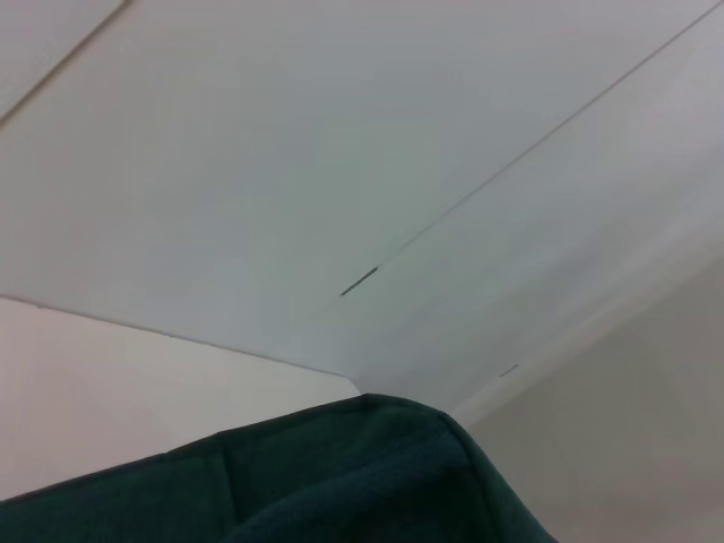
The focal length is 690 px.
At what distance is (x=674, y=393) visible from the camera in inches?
58.93

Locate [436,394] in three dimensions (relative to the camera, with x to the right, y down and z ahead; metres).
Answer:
(0.136, 0.201, 1.158)

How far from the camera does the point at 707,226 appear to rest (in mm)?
1143

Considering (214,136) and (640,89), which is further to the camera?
(640,89)

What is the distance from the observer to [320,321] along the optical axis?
0.675 m

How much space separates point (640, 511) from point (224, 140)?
4.683ft

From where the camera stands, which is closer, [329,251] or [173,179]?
[173,179]

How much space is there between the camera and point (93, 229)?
1.319 feet

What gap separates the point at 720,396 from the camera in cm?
146.5

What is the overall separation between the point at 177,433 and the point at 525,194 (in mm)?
390

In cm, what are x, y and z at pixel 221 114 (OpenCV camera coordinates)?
(-7.3, -8.8, 37.8)

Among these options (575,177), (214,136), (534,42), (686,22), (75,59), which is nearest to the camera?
(75,59)

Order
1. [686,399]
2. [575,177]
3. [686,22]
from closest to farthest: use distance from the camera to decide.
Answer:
[686,22] < [575,177] < [686,399]

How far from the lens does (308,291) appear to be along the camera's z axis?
60.6 centimetres

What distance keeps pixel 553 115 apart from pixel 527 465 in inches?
46.78

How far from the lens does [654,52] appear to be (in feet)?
1.859

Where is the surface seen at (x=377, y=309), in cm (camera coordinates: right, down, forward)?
(2.3, 3.6, 72.0)

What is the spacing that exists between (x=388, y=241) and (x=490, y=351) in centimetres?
55.0

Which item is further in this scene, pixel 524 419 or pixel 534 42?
pixel 524 419

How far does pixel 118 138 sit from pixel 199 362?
0.255 meters

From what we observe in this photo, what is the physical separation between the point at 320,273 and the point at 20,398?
270 millimetres

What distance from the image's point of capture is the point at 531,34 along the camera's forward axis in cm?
46.0

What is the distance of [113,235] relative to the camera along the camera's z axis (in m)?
0.416
